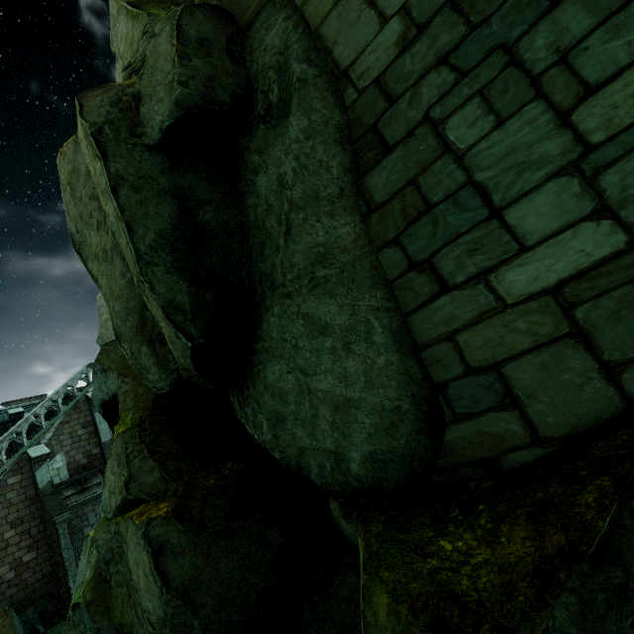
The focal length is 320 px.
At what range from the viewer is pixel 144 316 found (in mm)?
5188

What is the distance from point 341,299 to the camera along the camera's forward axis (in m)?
4.04

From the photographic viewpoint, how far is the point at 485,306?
10.8 ft

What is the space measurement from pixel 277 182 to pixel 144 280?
223cm

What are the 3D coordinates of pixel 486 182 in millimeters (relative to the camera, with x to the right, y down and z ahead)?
(1733, -1370, 3234)

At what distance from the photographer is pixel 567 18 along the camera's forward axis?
111 inches

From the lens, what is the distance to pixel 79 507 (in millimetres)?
16234

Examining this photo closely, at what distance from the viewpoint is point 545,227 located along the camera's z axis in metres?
2.98

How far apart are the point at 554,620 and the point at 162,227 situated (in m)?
5.35

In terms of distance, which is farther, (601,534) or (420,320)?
(420,320)

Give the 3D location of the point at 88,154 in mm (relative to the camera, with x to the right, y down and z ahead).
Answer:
(-3469, -2476, 4816)

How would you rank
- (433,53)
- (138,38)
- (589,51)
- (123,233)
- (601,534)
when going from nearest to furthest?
(601,534) → (589,51) → (433,53) → (123,233) → (138,38)

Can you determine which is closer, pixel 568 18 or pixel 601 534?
pixel 601 534

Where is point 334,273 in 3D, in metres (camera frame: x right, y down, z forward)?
(0.22, -0.56, 4.09)

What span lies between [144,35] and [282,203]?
358 cm

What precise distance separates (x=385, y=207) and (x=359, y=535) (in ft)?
12.1

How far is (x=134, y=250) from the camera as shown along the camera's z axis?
4.32 meters

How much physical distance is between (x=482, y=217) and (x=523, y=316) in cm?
108

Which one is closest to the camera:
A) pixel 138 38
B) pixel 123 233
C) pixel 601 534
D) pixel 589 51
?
pixel 601 534

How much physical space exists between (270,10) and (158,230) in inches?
142

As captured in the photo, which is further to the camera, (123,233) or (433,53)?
(123,233)

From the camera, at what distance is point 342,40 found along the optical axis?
4051mm

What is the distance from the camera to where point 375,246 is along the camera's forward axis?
3.94 metres
